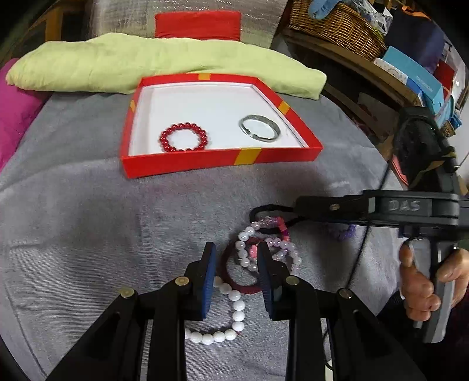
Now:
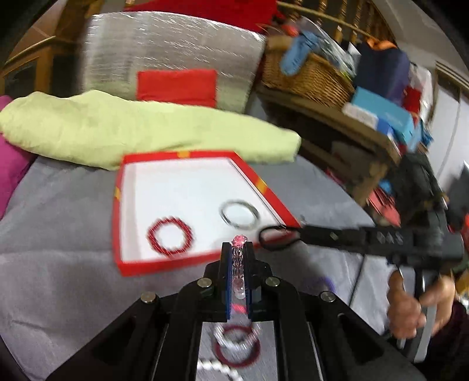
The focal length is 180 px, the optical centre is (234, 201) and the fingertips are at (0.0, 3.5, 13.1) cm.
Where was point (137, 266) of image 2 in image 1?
[144, 160]
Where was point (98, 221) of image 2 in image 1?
[109, 133]
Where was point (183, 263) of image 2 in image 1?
[195, 158]
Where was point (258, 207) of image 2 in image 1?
[280, 126]
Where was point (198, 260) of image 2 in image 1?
[211, 158]
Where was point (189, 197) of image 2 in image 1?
[207, 109]
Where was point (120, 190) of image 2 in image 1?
[135, 103]
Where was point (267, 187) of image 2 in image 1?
[291, 109]
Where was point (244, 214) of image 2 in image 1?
[264, 129]
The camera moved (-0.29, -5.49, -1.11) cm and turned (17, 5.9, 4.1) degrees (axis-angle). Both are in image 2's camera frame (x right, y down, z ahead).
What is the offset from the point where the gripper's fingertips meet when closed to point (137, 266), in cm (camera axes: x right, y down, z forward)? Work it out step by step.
In image 1: (144, 160)
Lens distortion: too large to triangulate
Depth by eye ≈ 16.3 cm
Right of the camera ≈ -10.3 cm
Down from the camera ≈ 6.9 cm
Offset = (right, down, depth) − fingertips = (-10.3, 6.9, 16.3) − (0.0, 3.5, 13.1) = (-10.3, 3.4, 3.2) cm
If I closed now, would that point be between the fingertips? no
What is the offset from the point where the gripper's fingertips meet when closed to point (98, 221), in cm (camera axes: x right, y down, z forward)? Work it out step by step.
In image 1: (109, 133)
Lens distortion: too large to triangulate
Depth by eye ≈ 21.3 cm
Right of the camera ≈ -20.5 cm
Down from the camera ≈ 3.1 cm
Offset = (right, down, depth) − fingertips = (-20.5, 3.1, 21.3) − (0.0, 3.5, 13.1) = (-20.5, -0.4, 8.2) cm
If I closed now, would that point be between the fingertips? no
